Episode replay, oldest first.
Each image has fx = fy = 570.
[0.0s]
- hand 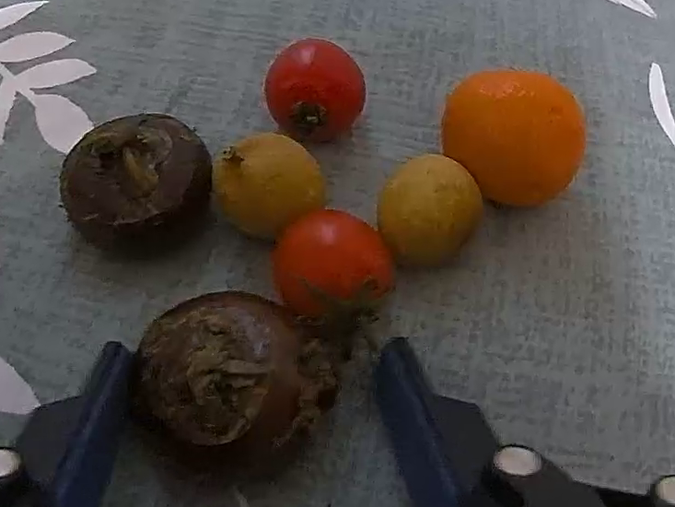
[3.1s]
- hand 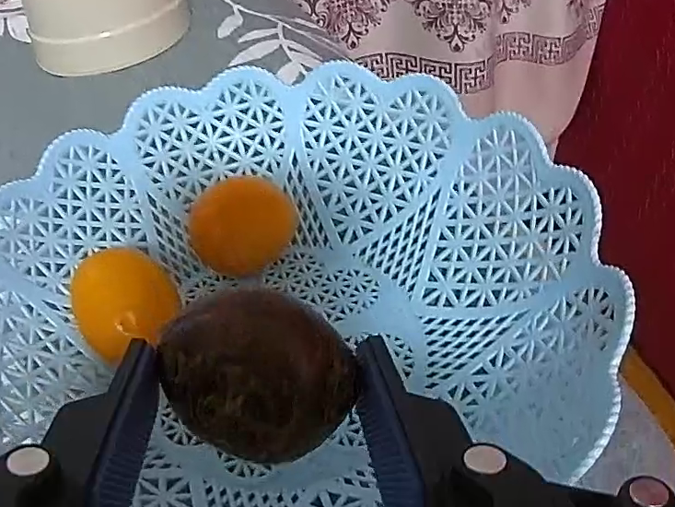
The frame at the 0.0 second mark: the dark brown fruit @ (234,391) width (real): 4 centimetres
